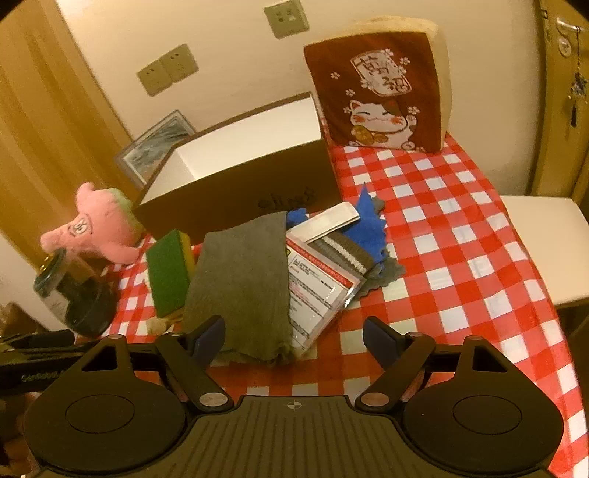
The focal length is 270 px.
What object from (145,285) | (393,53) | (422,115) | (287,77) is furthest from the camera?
(287,77)

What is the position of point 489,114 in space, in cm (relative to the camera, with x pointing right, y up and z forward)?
(57.6, 41.3, 58.0)

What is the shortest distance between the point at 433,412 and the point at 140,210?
1.560 ft

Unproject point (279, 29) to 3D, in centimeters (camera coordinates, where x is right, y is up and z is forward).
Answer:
(-3.4, 52.6, 48.2)

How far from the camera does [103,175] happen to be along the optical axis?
0.582 meters

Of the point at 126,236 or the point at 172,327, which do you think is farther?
the point at 126,236

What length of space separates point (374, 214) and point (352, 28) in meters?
0.346

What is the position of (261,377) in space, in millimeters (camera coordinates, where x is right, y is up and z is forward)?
(-36, -136, 280)

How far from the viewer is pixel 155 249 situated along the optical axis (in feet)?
1.217

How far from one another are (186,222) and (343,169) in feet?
0.944

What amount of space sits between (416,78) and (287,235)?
31.5cm

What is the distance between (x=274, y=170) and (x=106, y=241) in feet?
1.258

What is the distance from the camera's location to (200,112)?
2.144ft

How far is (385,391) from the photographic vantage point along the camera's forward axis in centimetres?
6.1

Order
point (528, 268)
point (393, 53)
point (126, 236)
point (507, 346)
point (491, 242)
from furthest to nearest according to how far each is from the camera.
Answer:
point (126, 236) → point (393, 53) → point (491, 242) → point (528, 268) → point (507, 346)

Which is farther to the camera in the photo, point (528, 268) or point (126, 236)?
point (126, 236)

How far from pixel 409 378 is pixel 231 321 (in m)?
0.272

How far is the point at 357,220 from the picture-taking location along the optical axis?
0.328 m

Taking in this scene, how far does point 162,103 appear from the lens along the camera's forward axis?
0.622 m

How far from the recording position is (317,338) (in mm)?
291

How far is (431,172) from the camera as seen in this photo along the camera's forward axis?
393 mm

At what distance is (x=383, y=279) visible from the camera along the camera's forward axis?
30.6cm

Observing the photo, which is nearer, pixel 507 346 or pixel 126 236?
pixel 507 346
